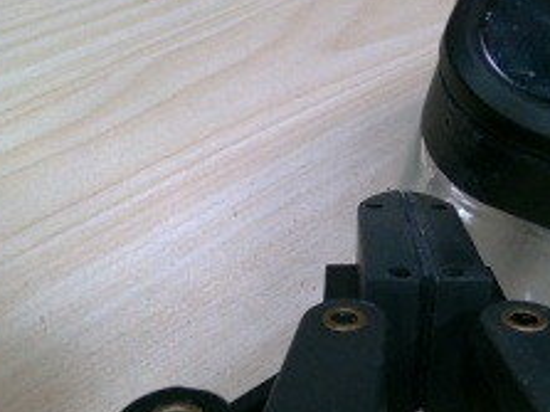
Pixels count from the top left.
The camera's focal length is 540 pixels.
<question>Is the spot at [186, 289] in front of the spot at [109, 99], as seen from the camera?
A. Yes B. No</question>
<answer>A</answer>
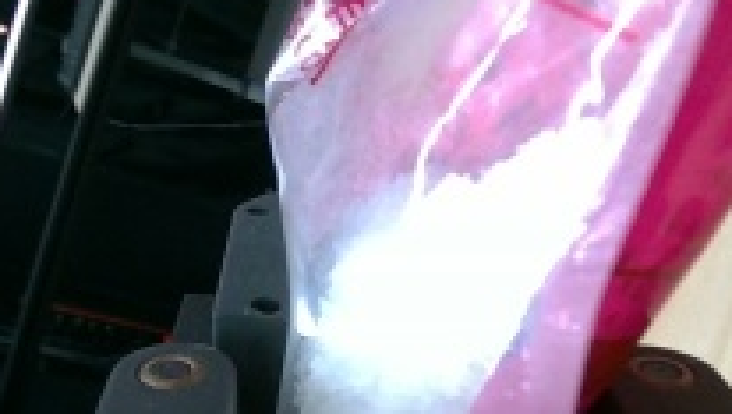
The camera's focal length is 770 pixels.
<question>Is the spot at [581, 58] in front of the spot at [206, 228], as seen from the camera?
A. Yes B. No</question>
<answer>A</answer>
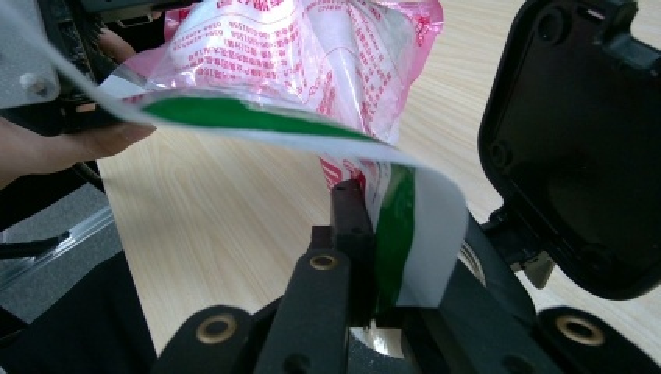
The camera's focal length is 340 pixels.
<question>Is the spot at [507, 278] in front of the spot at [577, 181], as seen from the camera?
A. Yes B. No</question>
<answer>B</answer>
